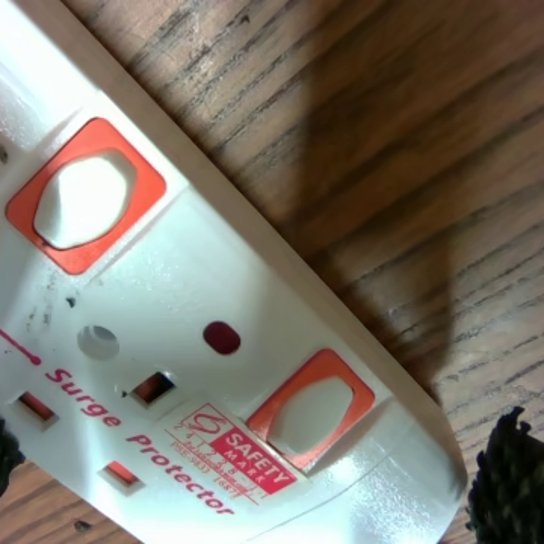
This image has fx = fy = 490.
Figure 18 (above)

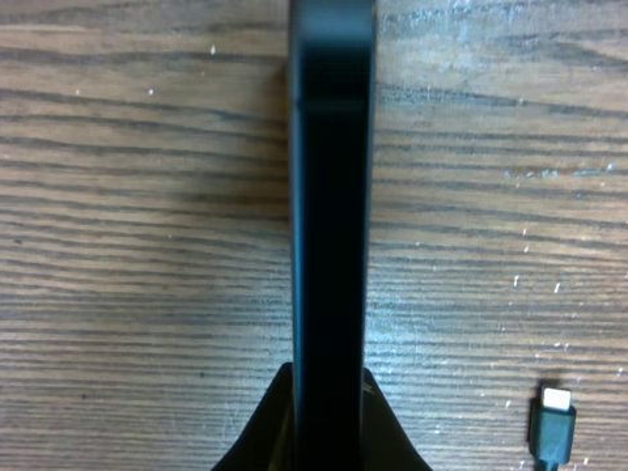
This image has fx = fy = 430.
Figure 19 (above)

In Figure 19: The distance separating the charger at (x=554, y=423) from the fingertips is 3.3 in.
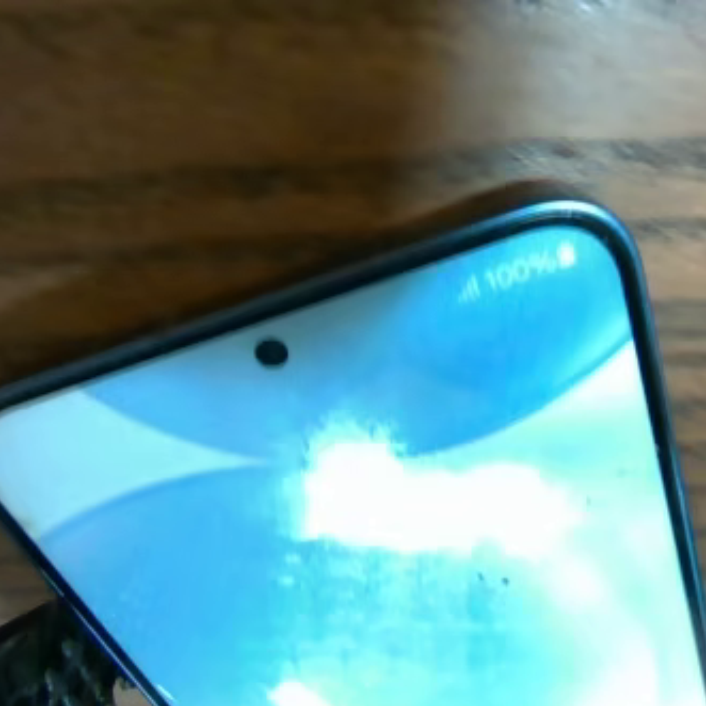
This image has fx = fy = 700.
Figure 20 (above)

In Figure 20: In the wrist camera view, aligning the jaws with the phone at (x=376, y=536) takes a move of 0.3 in to the left and 0.7 in up.
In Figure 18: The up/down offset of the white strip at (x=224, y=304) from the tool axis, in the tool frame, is 1.3 in up.
